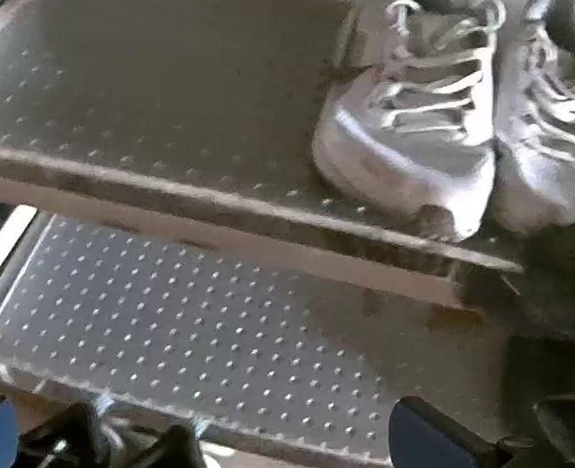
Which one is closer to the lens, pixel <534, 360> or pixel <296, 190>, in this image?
pixel <296, 190>
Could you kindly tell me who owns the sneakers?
Sorry, the photo can't show that.
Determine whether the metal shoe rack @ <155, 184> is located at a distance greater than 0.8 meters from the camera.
no
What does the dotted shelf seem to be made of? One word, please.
Metal
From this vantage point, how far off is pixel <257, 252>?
0.350 meters
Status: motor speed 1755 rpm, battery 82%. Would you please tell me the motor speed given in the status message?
The motor speed is 1755 rpm.
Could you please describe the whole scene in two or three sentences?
The photo looks down at a tilted angle on a dark grey rack whose two visible shelves are dotted with rows of small marks. A pair of pale lace-up sneakers sits at the upper right, while the shelf below looks empty. Some dark objects are partly visible along the bottom and right edges.
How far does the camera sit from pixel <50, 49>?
0.447 meters
